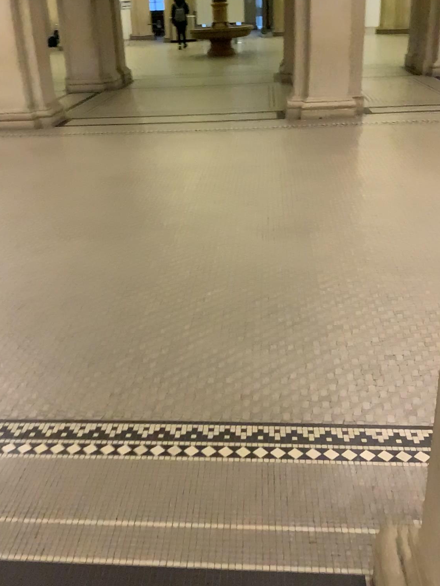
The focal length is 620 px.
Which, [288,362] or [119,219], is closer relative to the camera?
[288,362]

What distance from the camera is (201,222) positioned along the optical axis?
14.8ft

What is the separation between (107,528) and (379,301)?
1.93m

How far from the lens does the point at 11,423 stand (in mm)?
2453

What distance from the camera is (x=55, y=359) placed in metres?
2.89

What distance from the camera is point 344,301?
10.9 feet

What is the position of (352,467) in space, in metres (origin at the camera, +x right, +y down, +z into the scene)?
(0.45, 0.60, 2.17)

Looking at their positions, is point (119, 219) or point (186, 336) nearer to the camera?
point (186, 336)

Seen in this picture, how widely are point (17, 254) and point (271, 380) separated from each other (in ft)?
7.33

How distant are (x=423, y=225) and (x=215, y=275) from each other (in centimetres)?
158

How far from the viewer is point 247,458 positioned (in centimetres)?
223

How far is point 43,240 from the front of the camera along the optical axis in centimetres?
436

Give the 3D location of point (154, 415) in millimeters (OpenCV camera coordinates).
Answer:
(-260, 484, 2478)

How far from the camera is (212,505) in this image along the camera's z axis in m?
2.03

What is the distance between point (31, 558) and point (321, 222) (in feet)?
10.3

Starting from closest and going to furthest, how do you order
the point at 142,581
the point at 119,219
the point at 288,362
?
1. the point at 142,581
2. the point at 288,362
3. the point at 119,219

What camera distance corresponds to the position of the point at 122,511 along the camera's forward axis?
2.02m

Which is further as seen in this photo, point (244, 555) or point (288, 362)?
point (288, 362)

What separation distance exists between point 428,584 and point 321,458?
0.87 m

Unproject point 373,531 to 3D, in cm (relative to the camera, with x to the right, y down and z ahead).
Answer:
(44, 69, 184)

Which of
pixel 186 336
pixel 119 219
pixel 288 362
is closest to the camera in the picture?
pixel 288 362

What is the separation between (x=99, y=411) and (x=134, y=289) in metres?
1.17

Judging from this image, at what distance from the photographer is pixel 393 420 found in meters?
2.38
